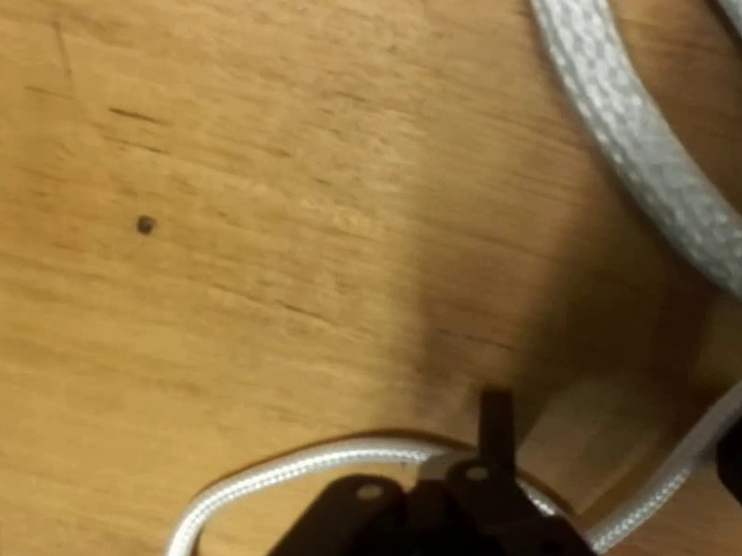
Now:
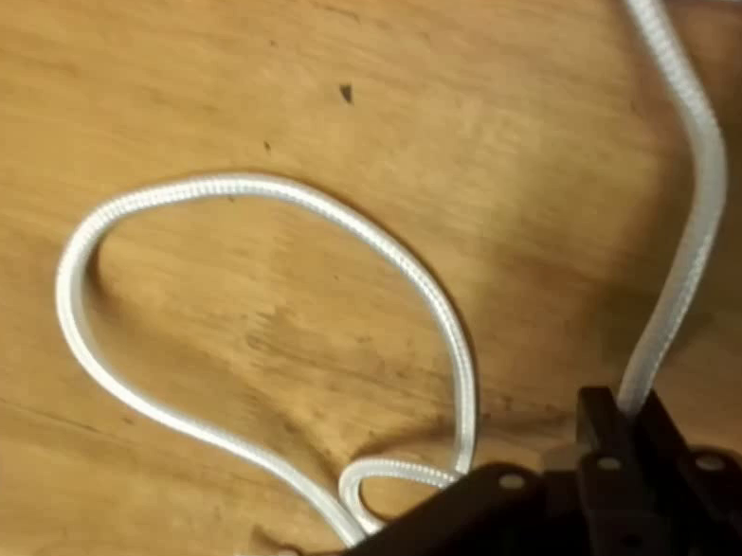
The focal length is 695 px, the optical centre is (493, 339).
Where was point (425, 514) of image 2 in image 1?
on the gripper
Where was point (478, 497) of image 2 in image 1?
on the gripper
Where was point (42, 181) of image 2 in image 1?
[141, 487]
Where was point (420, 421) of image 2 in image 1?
out of view
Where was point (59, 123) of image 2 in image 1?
[167, 435]
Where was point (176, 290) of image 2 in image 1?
out of view
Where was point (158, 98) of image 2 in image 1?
[282, 413]
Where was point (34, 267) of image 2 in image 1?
out of view
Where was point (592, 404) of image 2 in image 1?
on the gripper
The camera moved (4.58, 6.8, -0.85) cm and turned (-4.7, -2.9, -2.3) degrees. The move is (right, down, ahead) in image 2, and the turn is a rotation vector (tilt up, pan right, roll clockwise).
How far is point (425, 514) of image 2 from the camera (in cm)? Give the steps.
In image 1: it moves with the camera, so can't triangulate
Depth ≈ 11.1 cm
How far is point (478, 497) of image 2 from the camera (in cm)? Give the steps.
In image 1: it moves with the camera, so can't triangulate
Depth ≈ 11.5 cm
